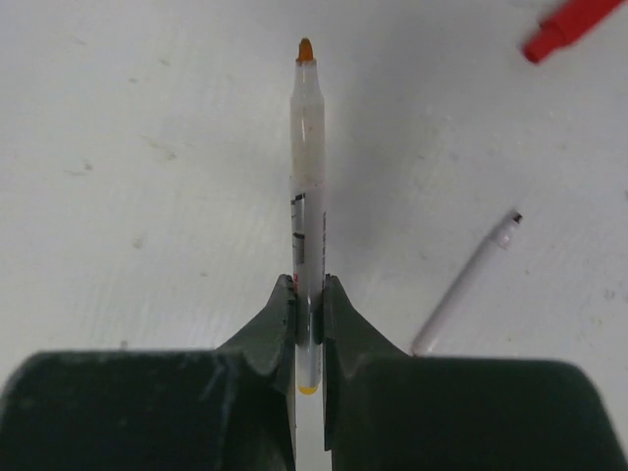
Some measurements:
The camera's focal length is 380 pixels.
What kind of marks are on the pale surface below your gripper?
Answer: Scattered dark smudges and specks
Depth of the uncapped black-tipped pen at column 467, row 283 from the viewer, in centimetres? Digits only.
Answer: 17.9
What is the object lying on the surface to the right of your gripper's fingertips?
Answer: A marker with a dark tip
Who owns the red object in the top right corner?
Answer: Can't tell from the photo
